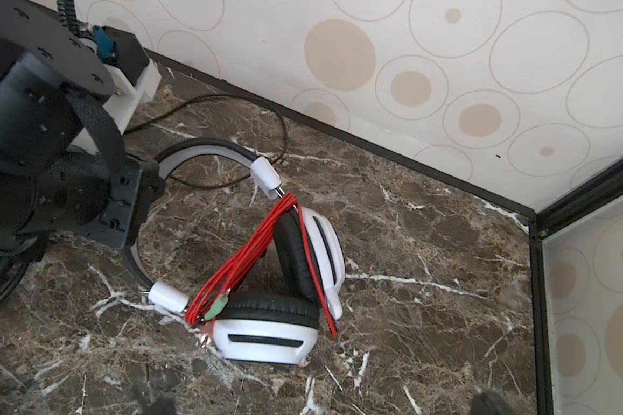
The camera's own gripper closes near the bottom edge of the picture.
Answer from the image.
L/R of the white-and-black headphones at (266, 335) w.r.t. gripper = left
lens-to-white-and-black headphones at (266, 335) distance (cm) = 29.4
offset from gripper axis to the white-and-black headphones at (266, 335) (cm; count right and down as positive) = -4.6, 13.3
